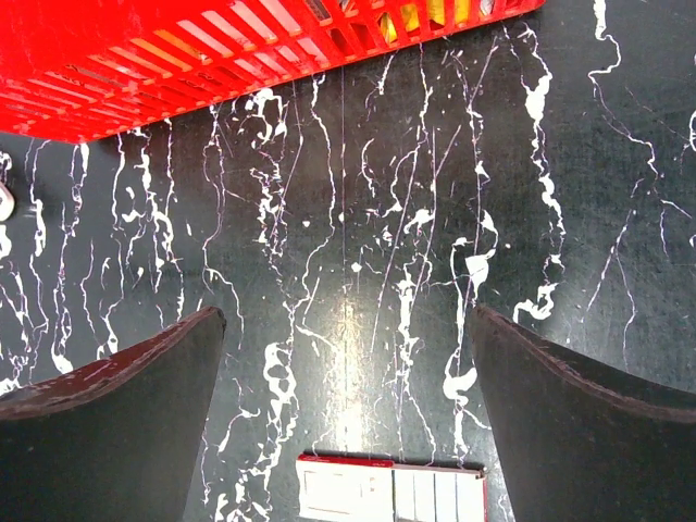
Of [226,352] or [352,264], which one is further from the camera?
[226,352]

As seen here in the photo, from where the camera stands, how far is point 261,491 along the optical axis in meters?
0.315

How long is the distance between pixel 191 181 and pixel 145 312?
11.6 centimetres

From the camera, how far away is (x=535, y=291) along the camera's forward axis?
0.845ft

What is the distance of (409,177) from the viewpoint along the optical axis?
0.283 metres

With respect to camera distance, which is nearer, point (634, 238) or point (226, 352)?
point (634, 238)

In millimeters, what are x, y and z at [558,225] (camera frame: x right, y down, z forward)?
(124, -24, 254)

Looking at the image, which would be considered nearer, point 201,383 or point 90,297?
point 201,383

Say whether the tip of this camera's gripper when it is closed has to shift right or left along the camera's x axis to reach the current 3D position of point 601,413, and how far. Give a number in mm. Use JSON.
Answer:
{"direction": "right", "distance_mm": 44}

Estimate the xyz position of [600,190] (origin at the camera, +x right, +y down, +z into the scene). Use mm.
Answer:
(145, -44, 247)

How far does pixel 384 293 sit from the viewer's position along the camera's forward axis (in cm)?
28.7

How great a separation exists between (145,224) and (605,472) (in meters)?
0.360

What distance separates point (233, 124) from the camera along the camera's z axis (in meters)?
0.326

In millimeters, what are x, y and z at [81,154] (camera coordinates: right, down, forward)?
(-242, -99, 376)

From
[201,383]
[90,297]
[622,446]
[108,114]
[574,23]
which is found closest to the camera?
[622,446]

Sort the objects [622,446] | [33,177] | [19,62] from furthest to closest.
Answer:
[33,177], [19,62], [622,446]

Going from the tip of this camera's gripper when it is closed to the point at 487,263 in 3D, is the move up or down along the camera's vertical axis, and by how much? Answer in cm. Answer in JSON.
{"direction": "up", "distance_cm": 2.1}

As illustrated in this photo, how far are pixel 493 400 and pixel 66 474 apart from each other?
4.14 inches

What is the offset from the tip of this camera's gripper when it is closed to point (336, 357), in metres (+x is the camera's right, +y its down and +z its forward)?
(-0.009, 0.045, 0.148)

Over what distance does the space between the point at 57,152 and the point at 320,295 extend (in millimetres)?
289

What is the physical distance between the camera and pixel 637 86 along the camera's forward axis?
0.242 metres

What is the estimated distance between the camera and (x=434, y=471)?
0.271m

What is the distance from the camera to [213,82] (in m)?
0.290

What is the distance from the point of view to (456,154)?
0.274 m

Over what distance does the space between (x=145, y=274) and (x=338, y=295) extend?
17.2 cm

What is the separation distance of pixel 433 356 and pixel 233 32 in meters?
0.224

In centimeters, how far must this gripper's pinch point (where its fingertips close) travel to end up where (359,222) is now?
15.2
